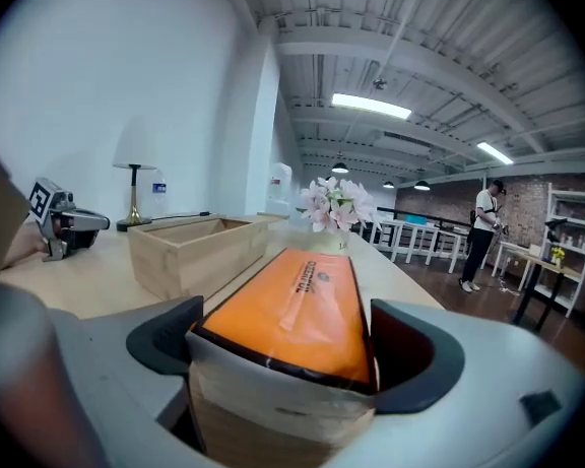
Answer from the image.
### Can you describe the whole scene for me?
A gripper is closing around an item over a light wooden table in a large indoor room. The table also holds other things, including a lamp, a wooden box and some flowers. In the background a person stands near a brick wall, under a white ceiling with bright lights.

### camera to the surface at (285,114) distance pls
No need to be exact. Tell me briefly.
Roughly 99 in from the viewpoint.

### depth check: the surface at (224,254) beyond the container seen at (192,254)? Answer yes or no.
yes

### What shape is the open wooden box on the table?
The wooden box is rectangular.

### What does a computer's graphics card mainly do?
It renders the images that are shown on the screen.

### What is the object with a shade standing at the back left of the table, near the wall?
It is a table lamp.

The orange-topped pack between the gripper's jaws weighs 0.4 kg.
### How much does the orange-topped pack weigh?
0.4 kg

